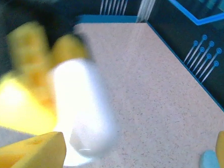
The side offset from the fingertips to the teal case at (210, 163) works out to 6 inches right.
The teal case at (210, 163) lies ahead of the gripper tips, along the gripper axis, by 9 inches.
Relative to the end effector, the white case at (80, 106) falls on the left.
